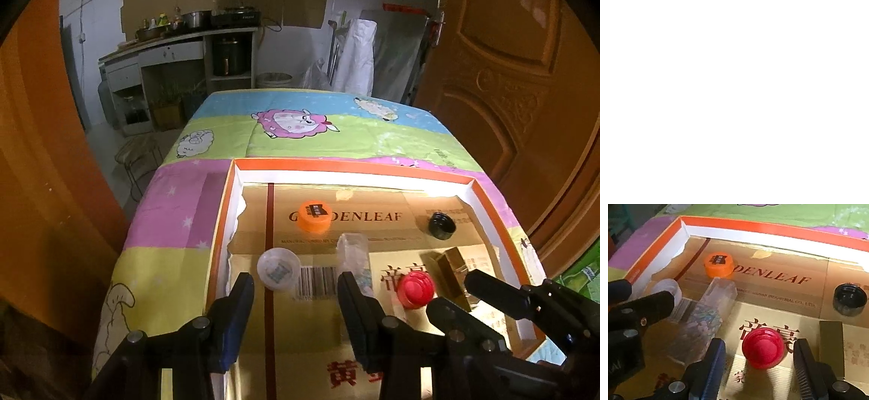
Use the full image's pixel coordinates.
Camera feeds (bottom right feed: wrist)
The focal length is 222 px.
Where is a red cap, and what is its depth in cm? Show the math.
Location: (763, 346)
Endpoints: (753, 328), (775, 366)
Size in the image = √((775 - 753)² + (366 - 328)²) = 44 px
Real size ≈ 3.2 cm
Depth = focal length × real size / size in the image = 222 × 3.2 / 44 = 16.1 cm
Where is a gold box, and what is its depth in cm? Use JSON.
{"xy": [831, 342], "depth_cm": 14.8}
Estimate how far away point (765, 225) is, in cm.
23.5
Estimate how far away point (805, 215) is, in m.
0.305
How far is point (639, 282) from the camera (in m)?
0.213
